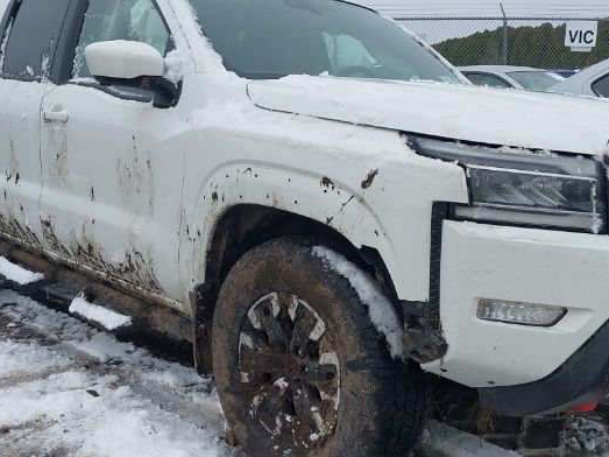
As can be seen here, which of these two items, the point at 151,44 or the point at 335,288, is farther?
the point at 151,44

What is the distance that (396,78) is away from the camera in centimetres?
346

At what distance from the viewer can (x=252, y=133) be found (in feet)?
8.90

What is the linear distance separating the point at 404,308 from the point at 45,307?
348 cm

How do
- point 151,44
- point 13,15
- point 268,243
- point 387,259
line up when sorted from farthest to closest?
point 13,15 > point 151,44 > point 268,243 > point 387,259

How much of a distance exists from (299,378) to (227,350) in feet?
1.17

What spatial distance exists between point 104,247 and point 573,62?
1502 cm

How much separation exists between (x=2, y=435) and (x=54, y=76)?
178 cm

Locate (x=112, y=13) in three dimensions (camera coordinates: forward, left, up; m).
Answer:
(3.72, 0.92, 1.03)

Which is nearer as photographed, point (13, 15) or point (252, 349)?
point (252, 349)

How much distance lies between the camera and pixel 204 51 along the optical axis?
3.08m

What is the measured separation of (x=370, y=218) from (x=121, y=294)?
1.75 m

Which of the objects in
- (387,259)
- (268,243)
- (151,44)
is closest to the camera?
(387,259)

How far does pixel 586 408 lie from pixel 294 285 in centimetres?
103

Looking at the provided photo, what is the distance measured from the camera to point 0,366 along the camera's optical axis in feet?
13.0

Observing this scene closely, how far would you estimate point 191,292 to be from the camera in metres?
3.05

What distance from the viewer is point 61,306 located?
5106mm

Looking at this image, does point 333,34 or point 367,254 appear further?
point 333,34

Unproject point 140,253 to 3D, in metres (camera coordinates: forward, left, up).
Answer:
(3.27, 0.70, -0.11)

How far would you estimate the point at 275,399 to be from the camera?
109 inches

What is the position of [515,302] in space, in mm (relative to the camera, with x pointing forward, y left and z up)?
(2123, -590, -207)

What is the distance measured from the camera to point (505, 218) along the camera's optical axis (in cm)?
212

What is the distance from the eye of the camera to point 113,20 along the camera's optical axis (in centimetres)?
370
